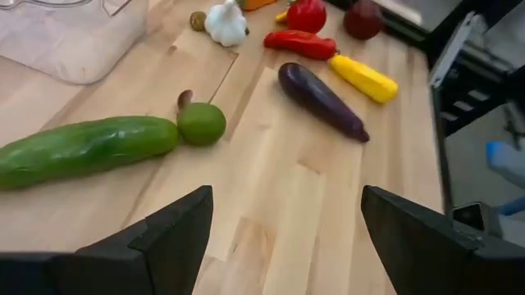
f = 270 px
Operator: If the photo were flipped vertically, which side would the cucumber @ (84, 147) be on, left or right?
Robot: left
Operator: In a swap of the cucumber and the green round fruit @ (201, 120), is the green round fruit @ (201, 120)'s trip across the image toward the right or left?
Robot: left
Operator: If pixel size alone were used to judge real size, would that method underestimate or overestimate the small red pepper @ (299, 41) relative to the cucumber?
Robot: underestimate
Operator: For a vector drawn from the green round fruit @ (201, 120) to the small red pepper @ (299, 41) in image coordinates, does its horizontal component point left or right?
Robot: right
